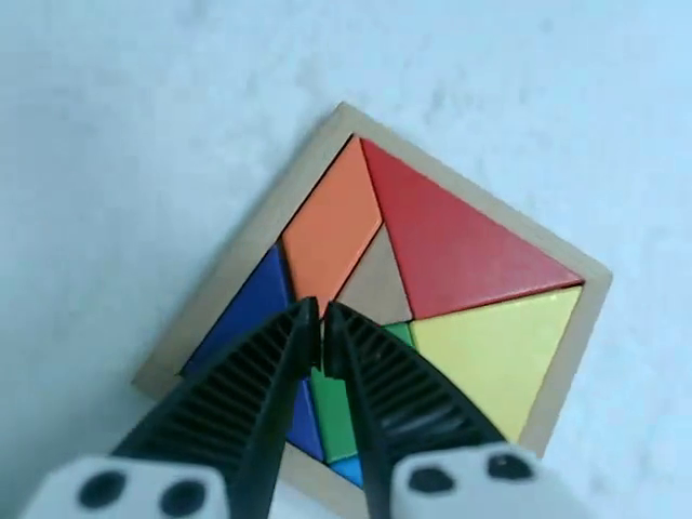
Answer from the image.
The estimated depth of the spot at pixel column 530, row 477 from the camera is 7.4 cm.
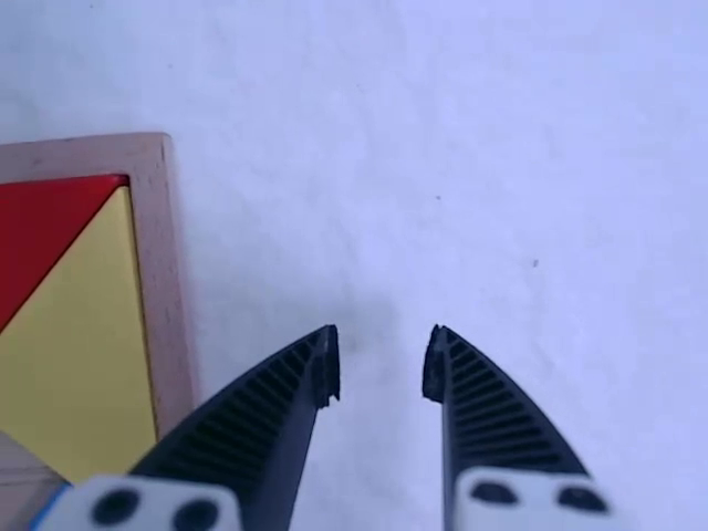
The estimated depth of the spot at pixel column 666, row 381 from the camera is 14.4 cm.
